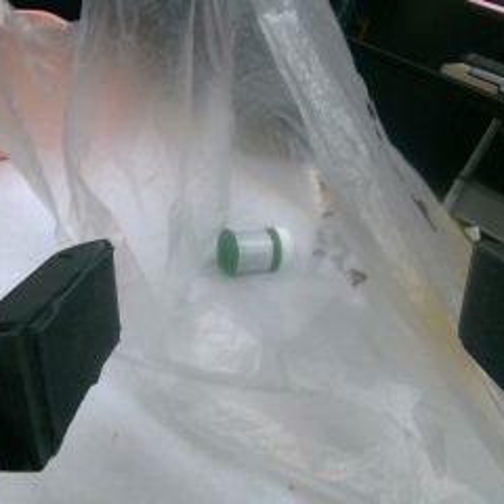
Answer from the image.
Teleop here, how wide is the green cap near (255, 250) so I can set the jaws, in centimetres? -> 3.5 centimeters.
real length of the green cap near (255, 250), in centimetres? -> 6.1 centimeters.
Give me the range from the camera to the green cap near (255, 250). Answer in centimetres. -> 37.2 centimeters.
